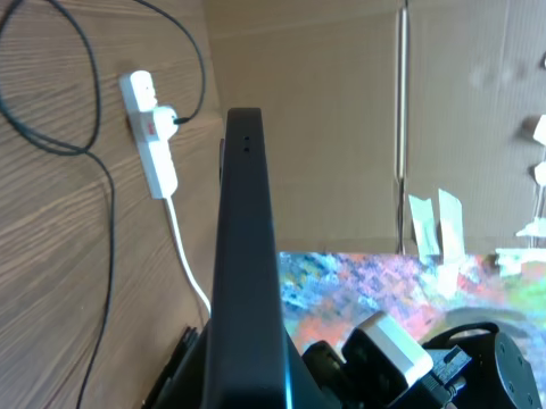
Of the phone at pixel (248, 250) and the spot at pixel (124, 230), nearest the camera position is the phone at pixel (248, 250).
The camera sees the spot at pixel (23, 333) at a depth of 37.2 centimetres.
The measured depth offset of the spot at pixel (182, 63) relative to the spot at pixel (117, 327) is 22.6 centimetres.
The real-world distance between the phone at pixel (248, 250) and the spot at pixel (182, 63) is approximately 75.5 centimetres.
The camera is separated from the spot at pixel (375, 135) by 90.9 centimetres.
